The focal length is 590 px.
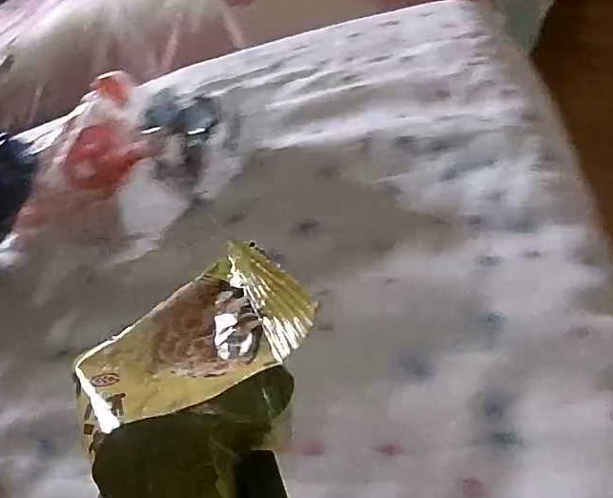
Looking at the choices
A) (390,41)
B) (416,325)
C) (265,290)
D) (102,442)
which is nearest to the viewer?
(102,442)

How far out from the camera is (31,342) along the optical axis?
0.235 meters

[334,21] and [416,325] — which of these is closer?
[416,325]

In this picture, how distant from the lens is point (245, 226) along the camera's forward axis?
0.796 ft

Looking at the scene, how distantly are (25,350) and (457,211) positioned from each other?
0.614 ft

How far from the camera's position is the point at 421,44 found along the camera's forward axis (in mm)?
322

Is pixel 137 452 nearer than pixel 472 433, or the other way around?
pixel 137 452

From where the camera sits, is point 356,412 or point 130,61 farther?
point 130,61

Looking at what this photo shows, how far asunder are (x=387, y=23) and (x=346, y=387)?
0.271 metres

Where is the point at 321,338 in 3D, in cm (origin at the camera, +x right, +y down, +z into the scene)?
(0.5, 2.8, 18.6)

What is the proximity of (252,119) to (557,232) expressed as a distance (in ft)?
0.588

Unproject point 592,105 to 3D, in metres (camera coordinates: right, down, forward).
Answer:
(0.608, -0.306, 1.105)

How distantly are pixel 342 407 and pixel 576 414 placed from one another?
6.7cm

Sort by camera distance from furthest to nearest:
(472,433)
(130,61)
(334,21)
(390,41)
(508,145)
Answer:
1. (130,61)
2. (334,21)
3. (390,41)
4. (508,145)
5. (472,433)

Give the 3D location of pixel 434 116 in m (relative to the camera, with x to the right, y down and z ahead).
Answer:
(0.059, -0.060, 0.259)

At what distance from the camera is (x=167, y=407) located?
90 mm

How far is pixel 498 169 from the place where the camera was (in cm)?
22.0

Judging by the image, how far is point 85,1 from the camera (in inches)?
32.16

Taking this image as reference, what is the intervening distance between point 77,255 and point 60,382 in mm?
83

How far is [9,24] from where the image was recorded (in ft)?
3.388

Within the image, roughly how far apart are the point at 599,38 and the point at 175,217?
55.63 inches

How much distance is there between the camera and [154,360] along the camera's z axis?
10.3cm

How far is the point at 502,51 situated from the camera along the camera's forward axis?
0.976 feet
